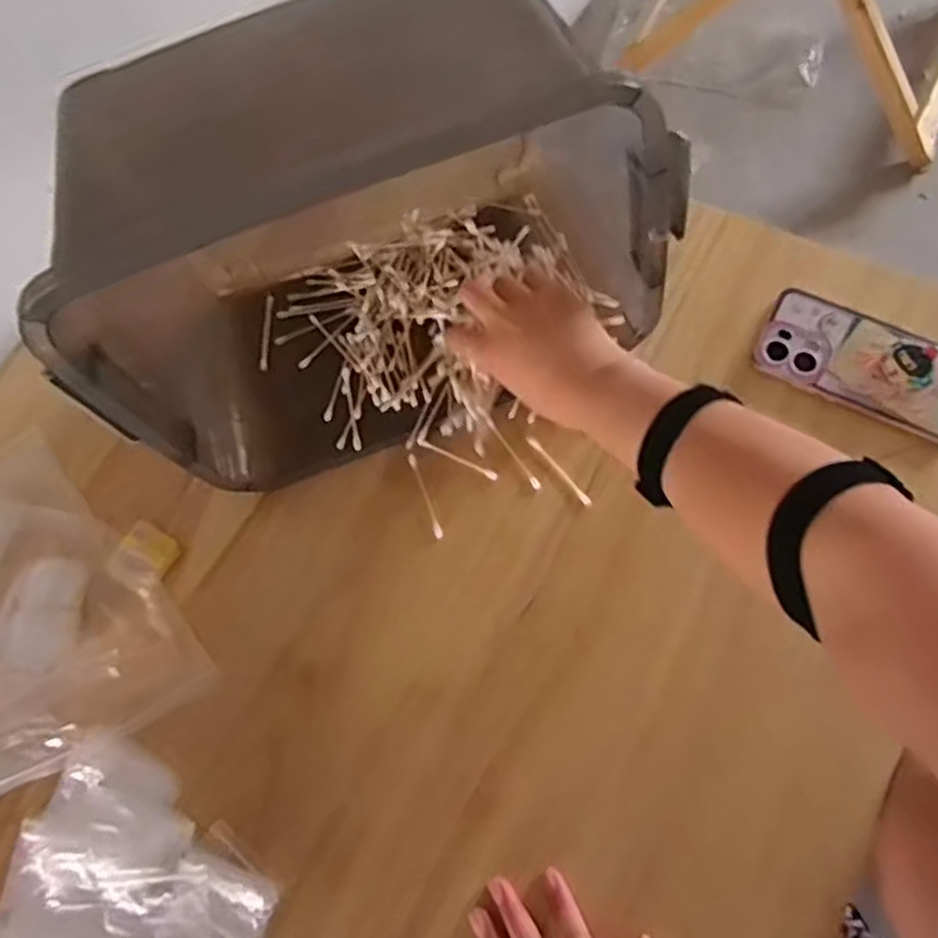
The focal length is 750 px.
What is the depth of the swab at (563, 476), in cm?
58.0
